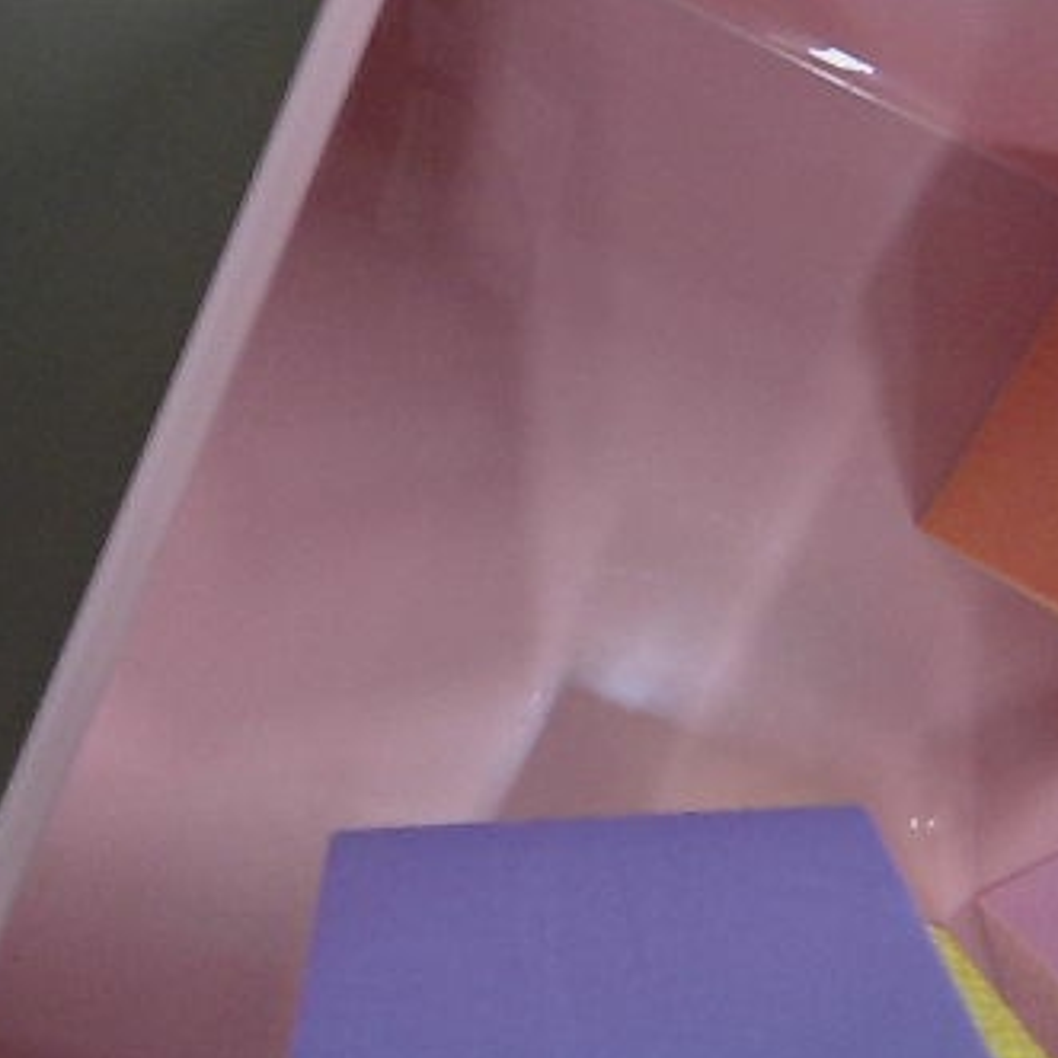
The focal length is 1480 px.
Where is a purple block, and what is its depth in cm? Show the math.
Location: (692, 963)
Edges: (311, 965), (938, 965)
Size in the image = 938 - 311 = 627 px
True size ≈ 5.5 cm
Depth = focal length · true size / size in the image = 1480 · 5.5 / 627 = 13.0 cm
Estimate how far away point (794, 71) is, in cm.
23.8
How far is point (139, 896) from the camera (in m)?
0.240
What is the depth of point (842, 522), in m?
0.256
